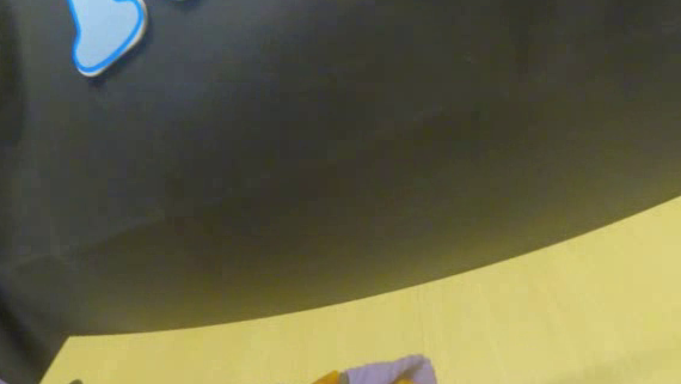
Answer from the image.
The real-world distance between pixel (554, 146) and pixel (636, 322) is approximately 7.3 inches.
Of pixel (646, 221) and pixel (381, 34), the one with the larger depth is pixel (646, 221).
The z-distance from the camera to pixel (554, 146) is 11.3 inches.
